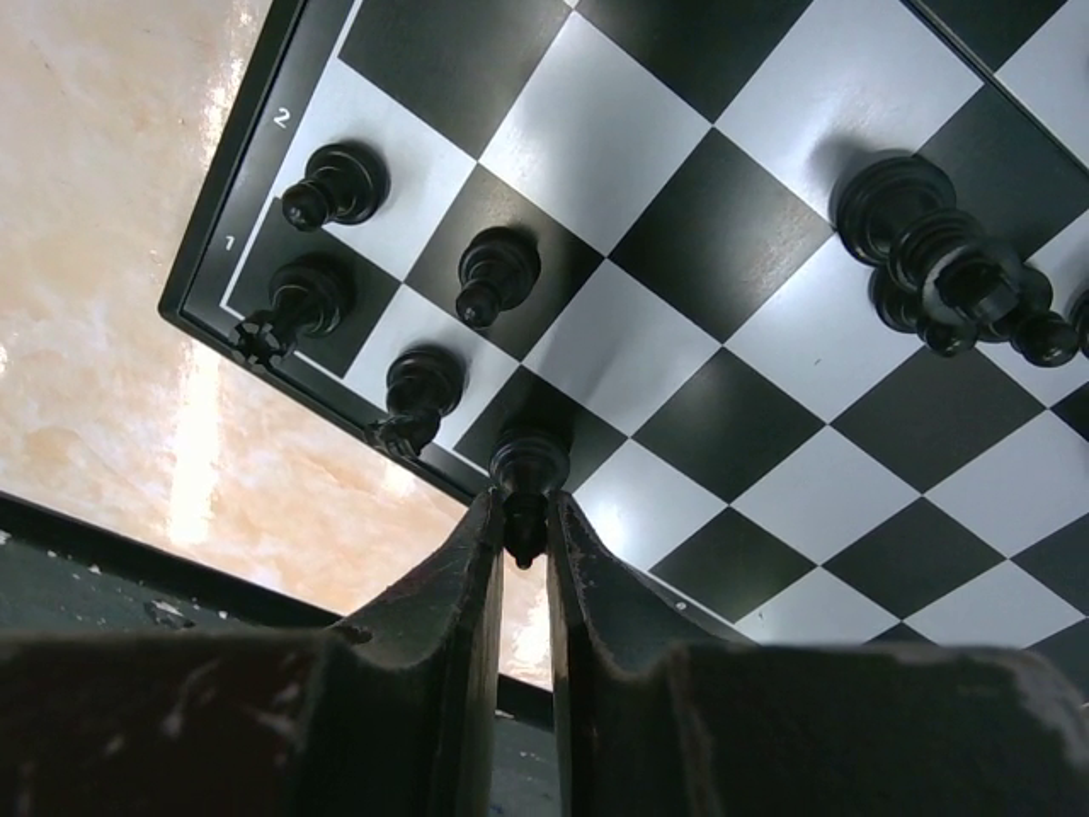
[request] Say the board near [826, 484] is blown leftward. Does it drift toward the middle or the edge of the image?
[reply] the middle
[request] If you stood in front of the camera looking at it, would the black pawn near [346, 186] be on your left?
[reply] no
